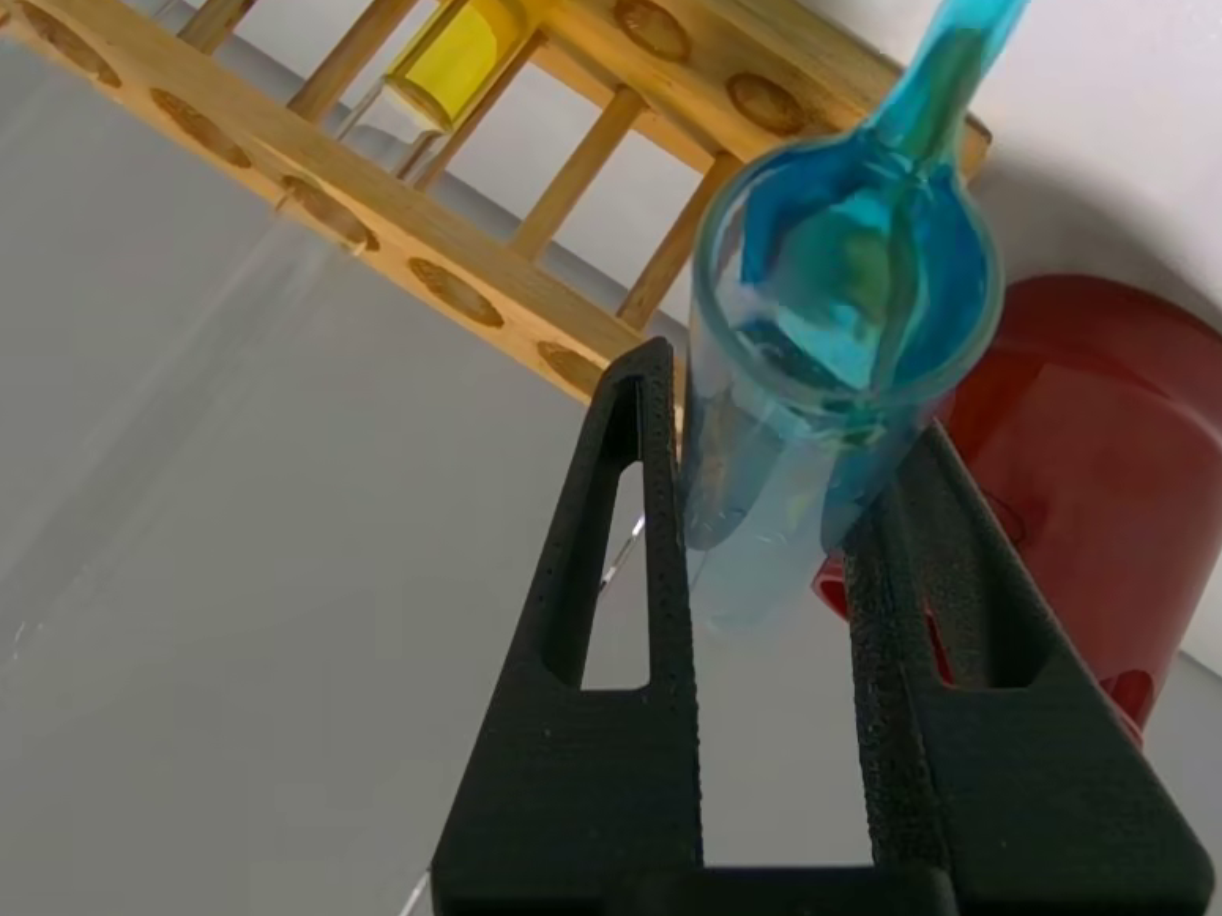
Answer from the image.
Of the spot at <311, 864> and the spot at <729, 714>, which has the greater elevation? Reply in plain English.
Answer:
The one that's higher is the spot at <311, 864>.
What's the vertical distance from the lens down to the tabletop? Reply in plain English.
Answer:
The lens's height over the tabletop is 13.4 cm.
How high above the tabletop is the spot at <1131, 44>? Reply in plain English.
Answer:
Relative to the tabletop, the height of the spot at <1131, 44> is 0.0 cm.
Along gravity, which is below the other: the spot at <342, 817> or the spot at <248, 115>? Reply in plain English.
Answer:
The one that's lower is the spot at <248, 115>.
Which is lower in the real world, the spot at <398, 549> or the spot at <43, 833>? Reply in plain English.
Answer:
Of the spot at <398, 549> and the spot at <43, 833>, the spot at <398, 549> is lower.
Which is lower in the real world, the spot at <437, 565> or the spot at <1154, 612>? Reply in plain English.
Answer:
The one that's lower is the spot at <1154, 612>.
